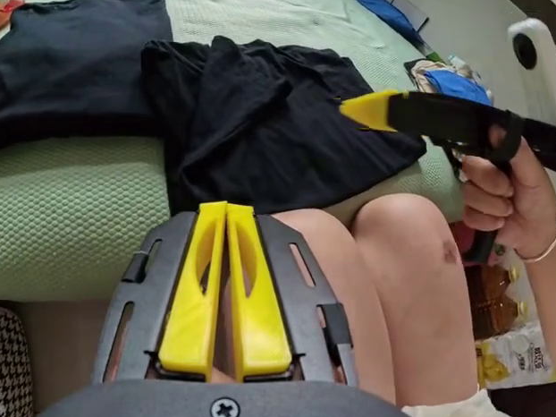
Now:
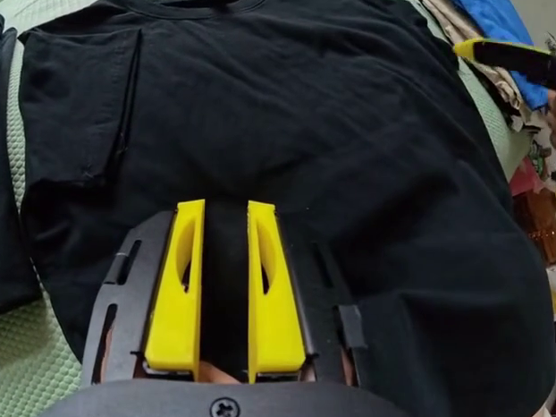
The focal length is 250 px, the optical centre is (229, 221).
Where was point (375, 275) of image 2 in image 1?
[349, 191]
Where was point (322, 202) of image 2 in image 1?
[328, 150]
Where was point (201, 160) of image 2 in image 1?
[278, 113]
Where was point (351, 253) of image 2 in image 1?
[338, 175]
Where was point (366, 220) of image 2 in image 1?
[347, 166]
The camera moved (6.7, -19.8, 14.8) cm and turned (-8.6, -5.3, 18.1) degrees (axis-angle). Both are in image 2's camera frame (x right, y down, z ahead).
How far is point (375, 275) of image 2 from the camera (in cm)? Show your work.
Same point in image 1: (349, 191)
Lens distortion: too large to triangulate
Depth ≈ 17.6 cm
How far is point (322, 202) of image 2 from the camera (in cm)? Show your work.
Same point in image 1: (328, 150)
Lens distortion: too large to triangulate
Depth ≈ 18.5 cm
